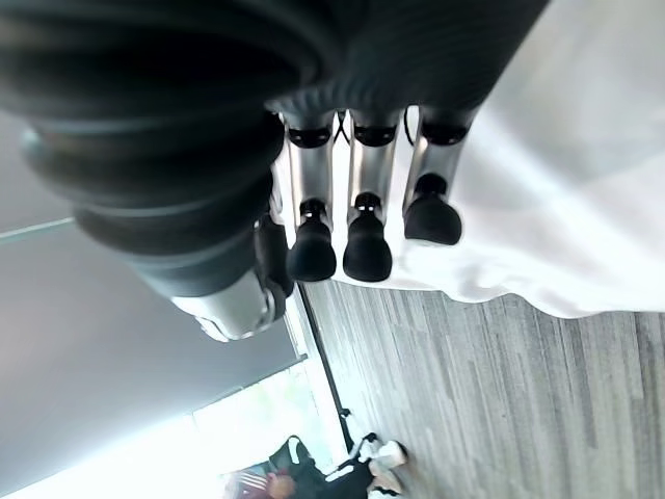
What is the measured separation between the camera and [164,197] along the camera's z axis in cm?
6.4

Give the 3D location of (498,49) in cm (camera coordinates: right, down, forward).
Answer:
(4.2, -5.0, 7.6)

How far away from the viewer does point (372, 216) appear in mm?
156

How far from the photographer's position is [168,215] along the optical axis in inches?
2.84

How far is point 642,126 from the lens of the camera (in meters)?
0.19

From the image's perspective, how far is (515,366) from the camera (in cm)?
101.2

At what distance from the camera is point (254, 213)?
0.08 meters

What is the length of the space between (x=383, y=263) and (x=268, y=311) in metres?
0.06

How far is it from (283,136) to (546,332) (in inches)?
41.39

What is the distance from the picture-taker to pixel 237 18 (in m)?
0.05

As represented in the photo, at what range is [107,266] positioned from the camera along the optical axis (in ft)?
6.30

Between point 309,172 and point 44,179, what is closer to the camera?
point 44,179

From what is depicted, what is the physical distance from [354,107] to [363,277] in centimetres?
7.8

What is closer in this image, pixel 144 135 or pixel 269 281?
pixel 144 135

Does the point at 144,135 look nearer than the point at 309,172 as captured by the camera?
Yes

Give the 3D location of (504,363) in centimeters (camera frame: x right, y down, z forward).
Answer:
(59.4, 31.0, 104.3)

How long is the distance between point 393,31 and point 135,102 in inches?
1.97
